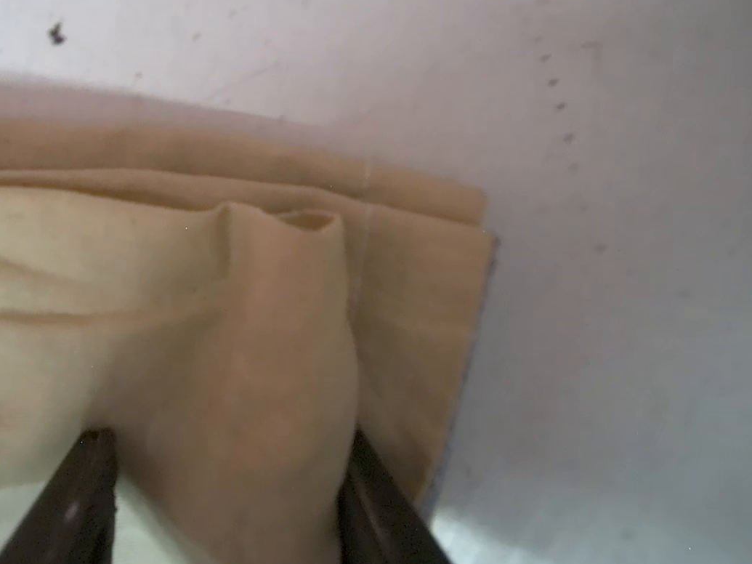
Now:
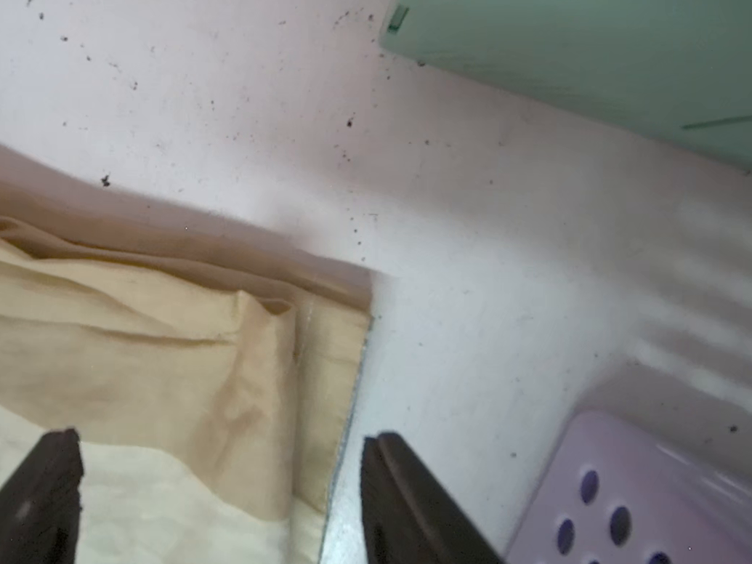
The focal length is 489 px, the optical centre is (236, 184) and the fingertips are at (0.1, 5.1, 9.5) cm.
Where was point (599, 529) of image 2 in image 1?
out of view
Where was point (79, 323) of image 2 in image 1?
out of view
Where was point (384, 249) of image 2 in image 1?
[613, 113]
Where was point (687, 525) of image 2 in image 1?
out of view
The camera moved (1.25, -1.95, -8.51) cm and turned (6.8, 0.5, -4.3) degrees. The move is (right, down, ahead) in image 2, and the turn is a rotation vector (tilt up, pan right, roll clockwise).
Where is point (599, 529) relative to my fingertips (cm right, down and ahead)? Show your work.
Same point in image 1: out of view, so can't triangulate
Depth: about 12.2 cm
Right of the camera: about 9.1 cm
Down from the camera: about 8.0 cm
Offset = (right, down, depth) - fingertips = (9.1, 8.0, 12.2) - (0.1, 5.1, 9.5) = (9.0, 2.9, 2.7) cm
Between the fingers? no
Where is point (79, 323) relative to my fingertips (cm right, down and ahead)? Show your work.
Same point in image 1: out of view, so can't triangulate
Depth: about 18.3 cm
Right of the camera: about -5.8 cm
Down from the camera: about 4.8 cm
Offset = (right, down, depth) - fingertips = (-5.8, 4.8, 18.3) - (0.1, 5.1, 9.5) = (-5.9, -0.3, 8.8) cm
Between the fingers? no
